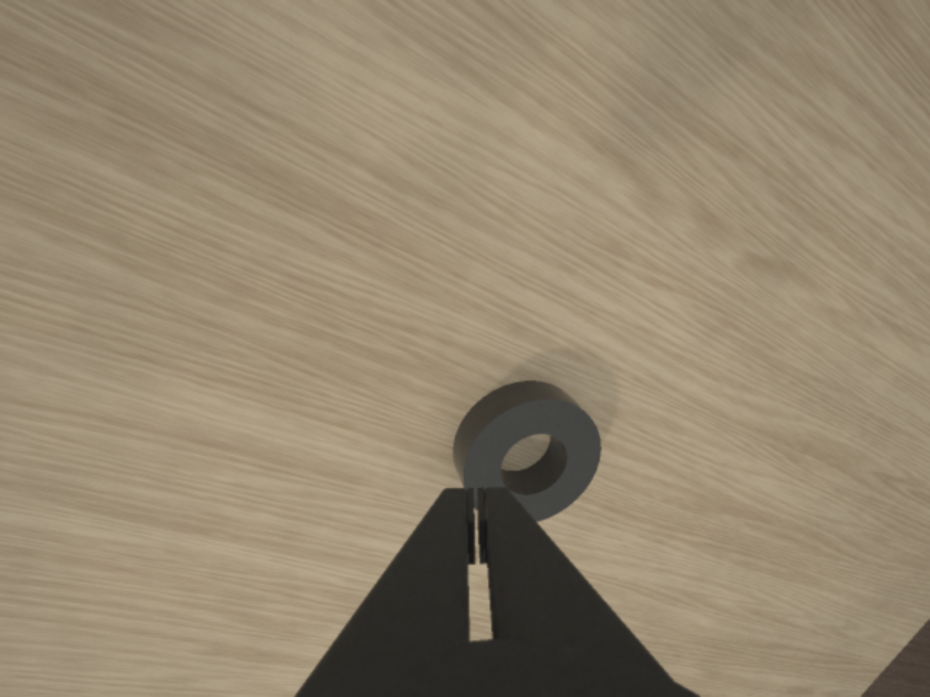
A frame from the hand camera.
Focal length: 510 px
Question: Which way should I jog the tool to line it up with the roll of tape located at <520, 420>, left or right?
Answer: Going by the photo, right.

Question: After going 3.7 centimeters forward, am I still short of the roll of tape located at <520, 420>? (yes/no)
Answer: yes

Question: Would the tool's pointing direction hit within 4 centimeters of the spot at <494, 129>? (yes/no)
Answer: no

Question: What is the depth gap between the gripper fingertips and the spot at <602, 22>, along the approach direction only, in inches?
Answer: That'd be 3.7 inches.

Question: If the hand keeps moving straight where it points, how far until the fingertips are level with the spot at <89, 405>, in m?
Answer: Approx. 0.060 meters.

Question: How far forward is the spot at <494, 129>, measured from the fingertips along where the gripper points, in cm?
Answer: Approx. 8.8 centimeters.

